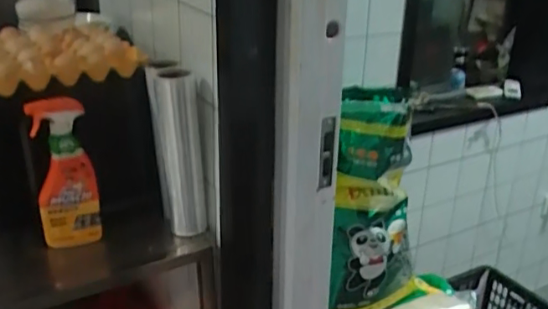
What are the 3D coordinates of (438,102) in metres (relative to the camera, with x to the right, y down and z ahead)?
(0.437, -0.137, 1.522)

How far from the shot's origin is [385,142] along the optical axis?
1151mm

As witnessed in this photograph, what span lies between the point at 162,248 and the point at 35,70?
332 mm

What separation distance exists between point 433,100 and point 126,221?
0.907 metres

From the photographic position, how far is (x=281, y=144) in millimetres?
908

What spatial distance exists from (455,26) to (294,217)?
6.556 feet

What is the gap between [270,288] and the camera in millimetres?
1070

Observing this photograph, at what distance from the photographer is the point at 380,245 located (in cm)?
127.7

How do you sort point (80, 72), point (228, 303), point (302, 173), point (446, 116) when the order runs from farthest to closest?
point (446, 116)
point (228, 303)
point (302, 173)
point (80, 72)

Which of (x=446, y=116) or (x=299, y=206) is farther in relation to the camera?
(x=446, y=116)

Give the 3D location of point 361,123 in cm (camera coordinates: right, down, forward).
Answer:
(17.4, -6.1, 114.2)

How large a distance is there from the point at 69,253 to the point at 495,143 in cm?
127.3

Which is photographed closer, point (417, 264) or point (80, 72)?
point (80, 72)

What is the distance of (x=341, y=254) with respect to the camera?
1277mm

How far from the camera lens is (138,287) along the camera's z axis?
124.5cm

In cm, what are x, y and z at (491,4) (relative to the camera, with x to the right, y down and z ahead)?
(97.6, -67.1, 257.6)

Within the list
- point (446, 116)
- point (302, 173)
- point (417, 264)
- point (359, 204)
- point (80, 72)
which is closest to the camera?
point (80, 72)

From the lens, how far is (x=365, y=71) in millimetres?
1411

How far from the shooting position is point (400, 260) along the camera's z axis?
1.321m

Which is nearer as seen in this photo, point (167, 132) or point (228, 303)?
point (167, 132)

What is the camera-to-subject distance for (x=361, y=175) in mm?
1187

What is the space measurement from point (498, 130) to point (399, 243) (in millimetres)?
606

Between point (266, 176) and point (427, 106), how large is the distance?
0.701 metres
